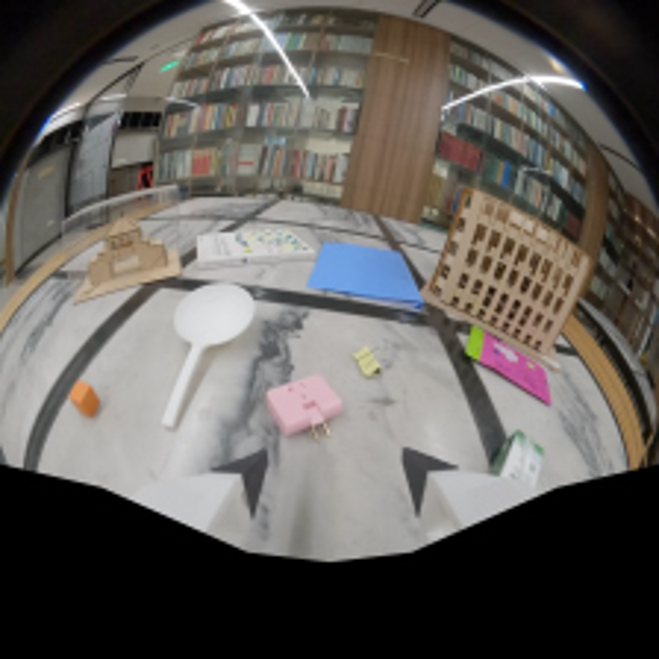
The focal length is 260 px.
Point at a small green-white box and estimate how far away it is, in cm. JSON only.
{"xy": [519, 454], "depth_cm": 18.9}
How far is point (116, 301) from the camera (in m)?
0.360
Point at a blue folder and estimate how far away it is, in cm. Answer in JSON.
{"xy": [366, 275], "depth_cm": 56.6}
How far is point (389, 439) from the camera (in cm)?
24.7
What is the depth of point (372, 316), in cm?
44.2
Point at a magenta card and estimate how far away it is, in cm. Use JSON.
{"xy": [510, 363], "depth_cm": 38.5}
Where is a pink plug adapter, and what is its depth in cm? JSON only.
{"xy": [304, 401], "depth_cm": 24.3}
